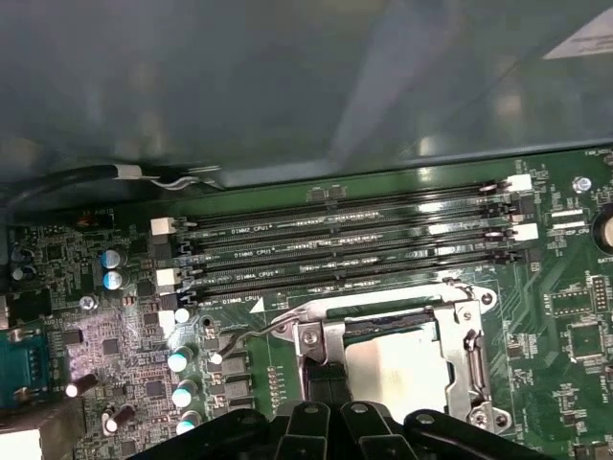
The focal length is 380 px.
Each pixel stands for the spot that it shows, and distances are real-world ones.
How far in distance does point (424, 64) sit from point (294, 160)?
7.8cm

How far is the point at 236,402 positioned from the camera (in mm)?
163

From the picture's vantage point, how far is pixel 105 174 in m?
0.117

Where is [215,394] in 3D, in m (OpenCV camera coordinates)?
(-0.039, 0.070, 0.166)

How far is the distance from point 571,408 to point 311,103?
187 millimetres

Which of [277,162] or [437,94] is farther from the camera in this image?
[277,162]

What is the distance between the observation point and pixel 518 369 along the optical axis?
17.3 centimetres

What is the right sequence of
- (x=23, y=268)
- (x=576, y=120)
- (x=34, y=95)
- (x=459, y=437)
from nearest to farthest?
1. (x=34, y=95)
2. (x=459, y=437)
3. (x=576, y=120)
4. (x=23, y=268)

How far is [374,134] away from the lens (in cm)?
11.5

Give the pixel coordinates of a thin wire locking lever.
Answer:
[229, 347]

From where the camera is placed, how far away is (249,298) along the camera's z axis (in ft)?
0.553

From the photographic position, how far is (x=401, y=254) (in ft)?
0.558

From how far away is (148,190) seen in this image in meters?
0.152

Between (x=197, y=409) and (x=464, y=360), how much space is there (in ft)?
0.391

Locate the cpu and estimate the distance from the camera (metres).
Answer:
(403, 372), 0.163 metres

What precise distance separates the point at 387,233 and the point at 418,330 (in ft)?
0.144

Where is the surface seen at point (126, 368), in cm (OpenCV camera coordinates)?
(-7.8, 5.9, 16.6)

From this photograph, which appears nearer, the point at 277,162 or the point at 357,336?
the point at 277,162

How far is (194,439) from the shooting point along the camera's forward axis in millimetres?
93
